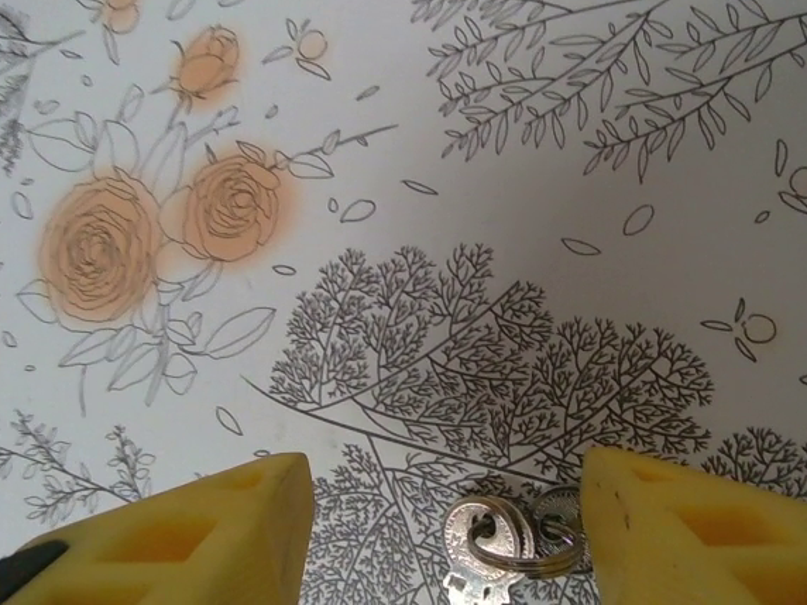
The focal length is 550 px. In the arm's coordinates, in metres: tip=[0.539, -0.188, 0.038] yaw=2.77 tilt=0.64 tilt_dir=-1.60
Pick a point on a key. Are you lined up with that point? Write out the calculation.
Key: at (471, 583)
Going straight down, the gripper lands at: (469, 455)
Offset right in the picture ≈ 0.000 m
Offset up in the picture ≈ -0.025 m
Picture right, in the arm's axes = (cos(yaw), sin(yaw)) = (cos(2.77), sin(2.77)) = (-0.932, 0.363)
Picture up, in the arm's axes = (-sin(yaw), cos(yaw)) = (-0.363, -0.932)
Move = offset right × picture right + offset up × picture up = 0.000 × (-0.932, 0.363) + (-0.025) × (-0.363, -0.932) = (0.009, 0.023) m
Goal = tip + move = (0.539, -0.188) + (0.009, 0.023) = (0.548, -0.165) m
Length of the move = √(0.009² + 0.023²) = 0.025 m
Lined up (within 0.02 m)? 0.025 ≥ 0.02, so no
